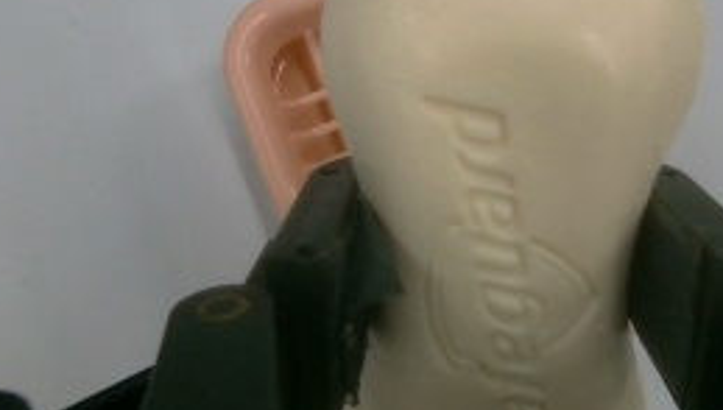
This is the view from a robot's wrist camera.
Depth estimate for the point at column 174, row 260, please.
18.8 cm
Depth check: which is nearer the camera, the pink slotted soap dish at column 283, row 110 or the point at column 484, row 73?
the point at column 484, row 73
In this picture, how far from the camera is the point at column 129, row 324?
18.7 cm
